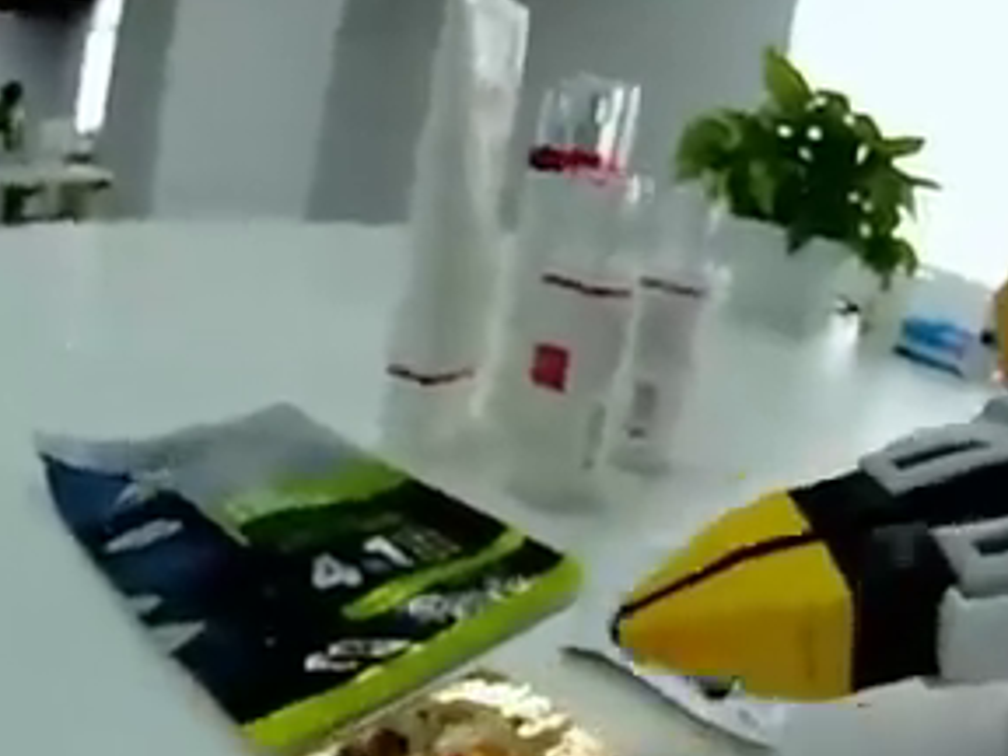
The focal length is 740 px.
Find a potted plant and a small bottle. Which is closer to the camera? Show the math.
Potted plant: pixel (810, 176), depth ~ 85.4 cm
Small bottle: pixel (680, 264), depth ~ 29.8 cm
Comparison: 29.8 < 85.4
Closer: small bottle
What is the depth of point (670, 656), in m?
0.145
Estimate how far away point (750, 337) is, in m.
0.759
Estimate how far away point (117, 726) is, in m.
0.137
